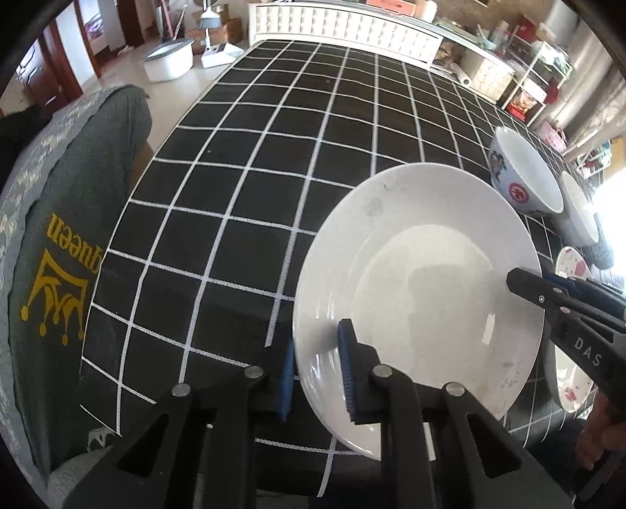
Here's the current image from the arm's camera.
**Find the black checked tablecloth and give the pixel. Answer None if you can't see it.**
<254, 176>

**how far away is pixel <340, 279> from the large white plate at <423, 282>
In inches, please. Reply in plain English. Answer None if you can't see it.**
I'd say 2.3 inches.

